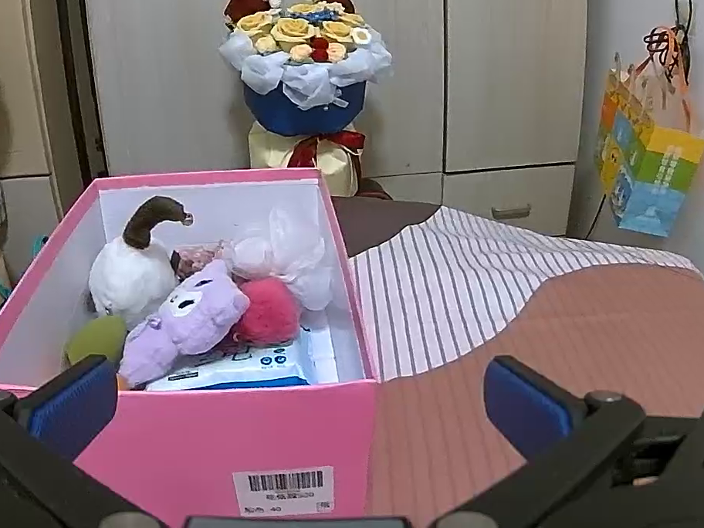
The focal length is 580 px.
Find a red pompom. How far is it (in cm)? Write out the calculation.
Position in the image: (272, 316)
Edge pixels: (263, 345), (272, 277)
Size in pixels = sqrt((272 - 263)^2 + (345 - 277)^2) = 69 px
Physical size: about 5.1 cm
Depth = focal length * physical size / size in pixels = 580 * 5.1 / 69 = 42.9 cm
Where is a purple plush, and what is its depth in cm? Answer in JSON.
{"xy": [204, 309], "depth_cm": 36.9}
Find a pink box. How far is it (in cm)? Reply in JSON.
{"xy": [174, 451], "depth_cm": 25.6}
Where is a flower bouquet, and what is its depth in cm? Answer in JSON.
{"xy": [307, 61], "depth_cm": 82.9}
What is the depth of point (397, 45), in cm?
109.4
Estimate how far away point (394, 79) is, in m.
1.125
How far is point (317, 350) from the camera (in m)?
0.434
